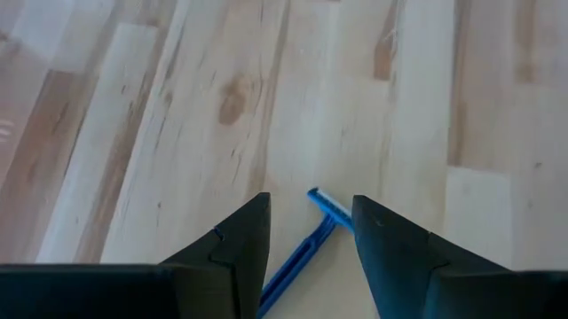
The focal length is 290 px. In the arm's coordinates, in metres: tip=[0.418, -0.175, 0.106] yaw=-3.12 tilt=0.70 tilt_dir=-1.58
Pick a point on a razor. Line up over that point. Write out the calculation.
Razor: at (305, 252)
Spot straight below the gripper: (299, 234)
Error right in the image ≈ 0.004 m
Error up in the image ≈ -0.012 m
Image right, in the arm's axes = (cos(yaw), sin(yaw)) = (cos(-3.12), sin(-3.12)) = (-1.000, -0.022)
Image up, in the arm's axes = (-sin(yaw), cos(yaw)) = (0.022, -1.000)
Move = error right × image right + error up × image up = 0.004 × (-1.000, -0.022) + (-0.012) × (0.022, -1.000) = (-0.004, 0.012) m
Goal = tip + move = (0.418, -0.175) + (-0.004, 0.012) = (0.414, -0.163) m
Distance to move = √((-0.004)² + 0.012²) = 0.013 m
Lined up already (within 0.02 m)? 0.013 < 0.02, so yes
